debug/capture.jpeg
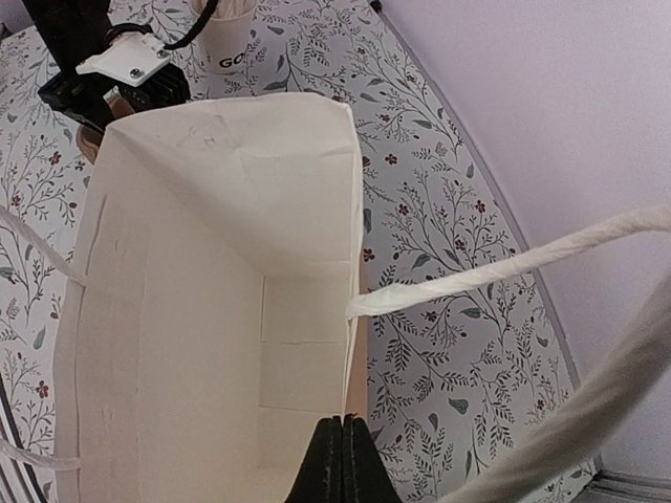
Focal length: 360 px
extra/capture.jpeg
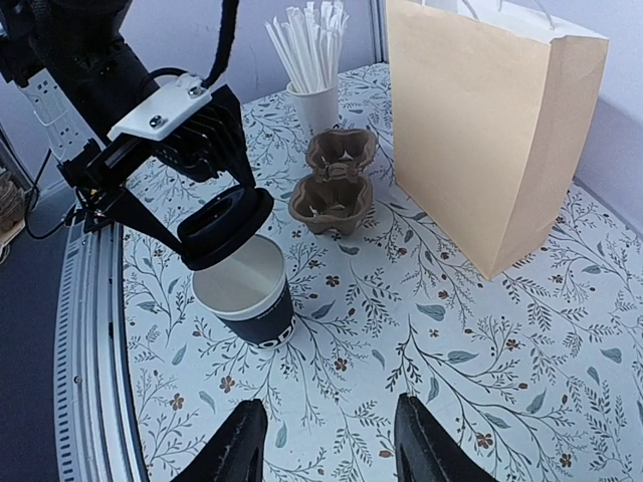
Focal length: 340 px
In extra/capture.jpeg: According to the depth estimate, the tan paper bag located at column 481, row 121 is 27.1 cm from the camera.
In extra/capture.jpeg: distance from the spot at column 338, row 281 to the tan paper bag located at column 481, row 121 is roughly 23.7 cm
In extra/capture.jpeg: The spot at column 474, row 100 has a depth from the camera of 26.6 cm.
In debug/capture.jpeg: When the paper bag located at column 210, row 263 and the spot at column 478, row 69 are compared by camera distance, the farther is the spot at column 478, row 69.
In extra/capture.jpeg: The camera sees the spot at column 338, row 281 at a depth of 40.0 cm.
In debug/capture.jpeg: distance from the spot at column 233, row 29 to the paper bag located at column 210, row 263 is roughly 31.6 cm
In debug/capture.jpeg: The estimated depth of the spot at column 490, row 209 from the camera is 48.6 cm.
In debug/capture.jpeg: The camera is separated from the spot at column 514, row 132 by 45.3 cm.
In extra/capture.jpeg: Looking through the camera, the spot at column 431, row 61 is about 29.5 cm away.
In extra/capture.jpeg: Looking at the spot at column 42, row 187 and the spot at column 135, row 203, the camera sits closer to the spot at column 135, row 203.
